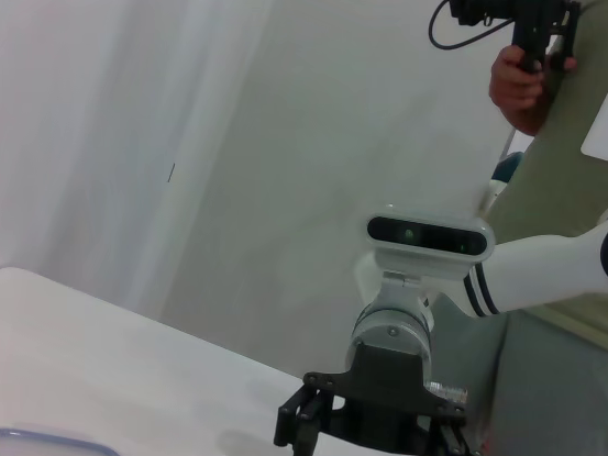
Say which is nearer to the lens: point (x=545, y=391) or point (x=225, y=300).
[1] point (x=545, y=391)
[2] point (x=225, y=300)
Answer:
1
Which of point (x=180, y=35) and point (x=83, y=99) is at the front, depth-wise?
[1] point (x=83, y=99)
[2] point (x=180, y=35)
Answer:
1
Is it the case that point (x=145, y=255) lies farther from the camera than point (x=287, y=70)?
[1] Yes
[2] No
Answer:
2
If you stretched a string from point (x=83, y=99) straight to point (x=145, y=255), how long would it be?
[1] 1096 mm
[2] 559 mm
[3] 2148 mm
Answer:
2
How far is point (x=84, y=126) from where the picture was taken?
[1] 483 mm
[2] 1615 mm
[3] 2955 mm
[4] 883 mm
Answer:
4
